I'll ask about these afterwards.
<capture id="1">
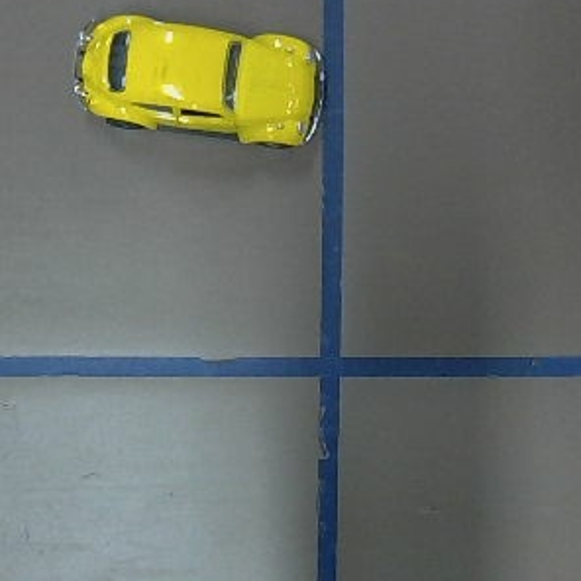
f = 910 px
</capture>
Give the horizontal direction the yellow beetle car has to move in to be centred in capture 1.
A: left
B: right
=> B: right
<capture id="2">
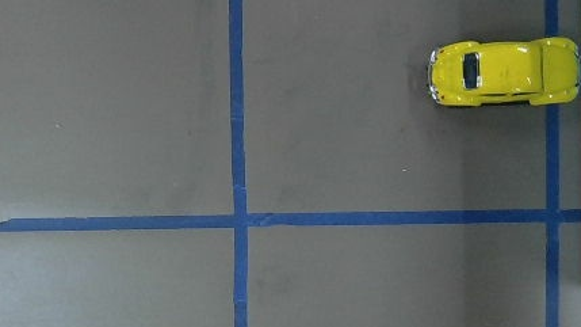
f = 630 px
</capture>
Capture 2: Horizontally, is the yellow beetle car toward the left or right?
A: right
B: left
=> A: right
